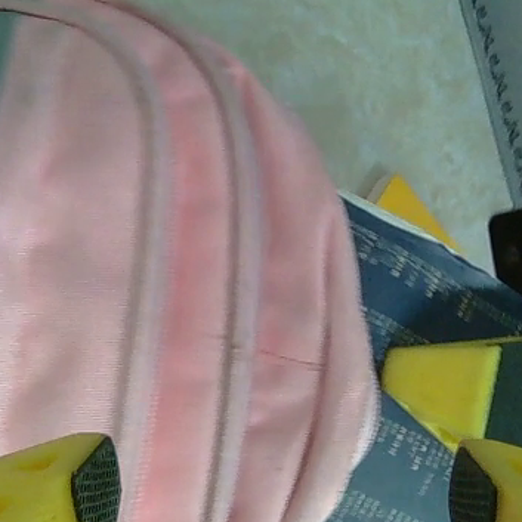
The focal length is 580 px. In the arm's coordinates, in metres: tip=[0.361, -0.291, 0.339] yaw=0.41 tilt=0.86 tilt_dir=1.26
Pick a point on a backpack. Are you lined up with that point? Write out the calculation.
Backpack: pixel (85, 232)
Spot straight below the gripper: (106, 408)
Offset right in the image ≈ -0.006 m
Offset up in the image ≈ 0.051 m
Image right, in the arm's axes = (cos(yaw), sin(yaw)) = (cos(0.41), sin(0.41)) = (0.917, 0.399)
Image up, in the arm's axes = (-sin(yaw), cos(yaw)) = (-0.399, 0.917)
Move = offset right × image right + offset up × image up = -0.006 × (0.917, 0.399) + 0.051 × (-0.399, 0.917) = (-0.026, 0.044) m
Target = tip + move = (0.361, -0.291) + (-0.026, 0.044) = (0.335, -0.247) m
Distance to move = √((-0.026)² + 0.044²) = 0.051 m
Lined up (within 0.02 m)? 0.051 ≥ 0.02, so no
